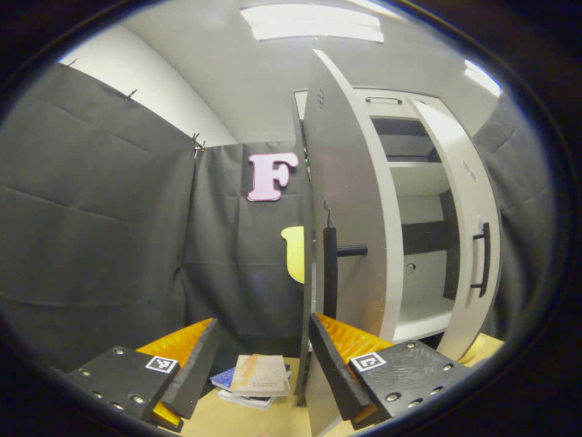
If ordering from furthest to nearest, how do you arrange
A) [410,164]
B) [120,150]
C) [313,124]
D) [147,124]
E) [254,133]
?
[254,133] → [147,124] → [120,150] → [410,164] → [313,124]

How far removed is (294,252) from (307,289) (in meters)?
0.504

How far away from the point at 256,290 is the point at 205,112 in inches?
88.37

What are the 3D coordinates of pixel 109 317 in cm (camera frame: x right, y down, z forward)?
(-66.2, 43.8, 38.6)

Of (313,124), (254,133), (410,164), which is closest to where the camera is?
(313,124)

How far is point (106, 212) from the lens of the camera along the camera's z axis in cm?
49.9

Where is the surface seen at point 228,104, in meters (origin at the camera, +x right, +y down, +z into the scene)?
(-0.716, -1.661, 1.981)

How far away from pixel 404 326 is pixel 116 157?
1286mm

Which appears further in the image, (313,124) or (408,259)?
(408,259)

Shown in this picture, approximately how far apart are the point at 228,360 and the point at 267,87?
2.800 meters

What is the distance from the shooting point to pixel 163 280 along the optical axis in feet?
2.386

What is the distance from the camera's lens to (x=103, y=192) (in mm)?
487

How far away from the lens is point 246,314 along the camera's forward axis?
32.27 inches

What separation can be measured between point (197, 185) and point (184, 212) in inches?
8.18

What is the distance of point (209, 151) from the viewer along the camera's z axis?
1.139 meters

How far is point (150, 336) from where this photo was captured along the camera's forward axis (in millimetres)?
533

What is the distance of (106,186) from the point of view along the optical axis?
504mm

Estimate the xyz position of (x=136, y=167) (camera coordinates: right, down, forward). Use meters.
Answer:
(-0.715, -0.283, 0.668)

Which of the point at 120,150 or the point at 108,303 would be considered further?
the point at 120,150

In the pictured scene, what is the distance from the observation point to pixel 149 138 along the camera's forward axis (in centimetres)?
75.3

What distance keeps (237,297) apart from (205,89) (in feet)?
7.908

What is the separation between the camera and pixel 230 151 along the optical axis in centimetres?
114.1

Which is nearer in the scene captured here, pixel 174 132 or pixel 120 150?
pixel 120 150
